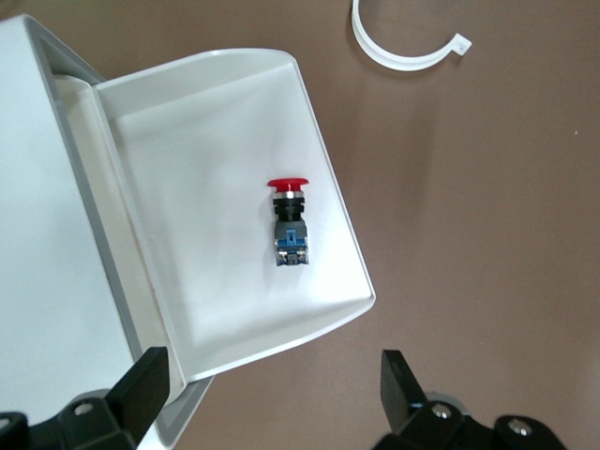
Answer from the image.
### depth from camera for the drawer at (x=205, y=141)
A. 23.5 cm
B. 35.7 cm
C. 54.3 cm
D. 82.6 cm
B

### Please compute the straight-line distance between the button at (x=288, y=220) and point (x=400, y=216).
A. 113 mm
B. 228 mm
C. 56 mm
B

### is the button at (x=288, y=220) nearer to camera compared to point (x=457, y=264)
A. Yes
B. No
A

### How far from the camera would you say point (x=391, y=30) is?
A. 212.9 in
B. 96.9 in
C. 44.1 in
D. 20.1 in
D

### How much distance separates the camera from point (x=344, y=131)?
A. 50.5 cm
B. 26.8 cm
A

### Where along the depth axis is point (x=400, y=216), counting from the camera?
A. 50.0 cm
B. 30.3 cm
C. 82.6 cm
A

